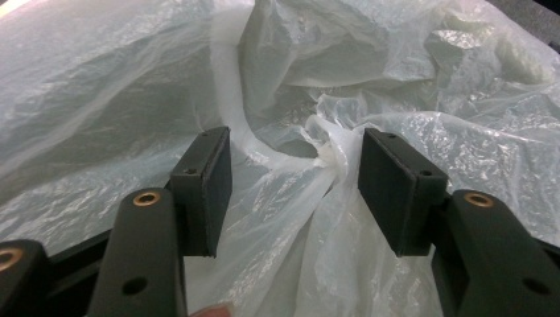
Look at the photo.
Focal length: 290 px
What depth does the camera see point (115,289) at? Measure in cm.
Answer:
4.9 centimetres
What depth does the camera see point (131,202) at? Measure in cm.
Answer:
7.2 centimetres
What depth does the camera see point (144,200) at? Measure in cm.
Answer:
7.5 centimetres
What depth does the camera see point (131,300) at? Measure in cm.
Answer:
4.7 centimetres
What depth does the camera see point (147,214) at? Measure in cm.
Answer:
6.9 centimetres
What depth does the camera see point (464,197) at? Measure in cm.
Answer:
7.4 centimetres
